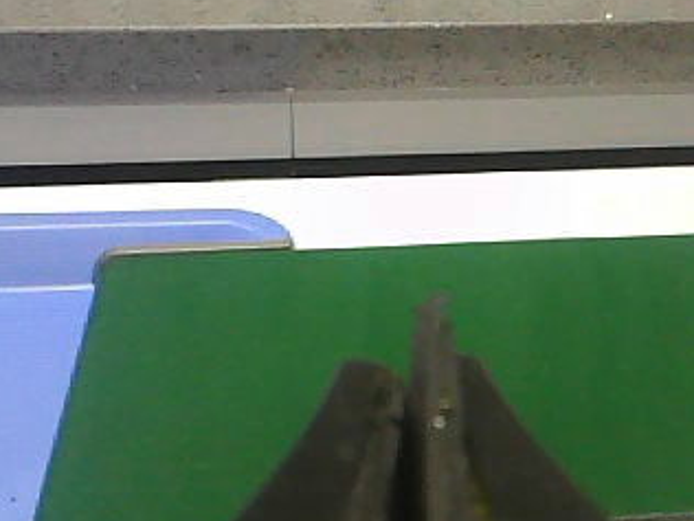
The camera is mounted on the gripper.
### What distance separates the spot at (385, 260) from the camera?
439 mm

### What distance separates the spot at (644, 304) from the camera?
410 mm

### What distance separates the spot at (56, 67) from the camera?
576 mm

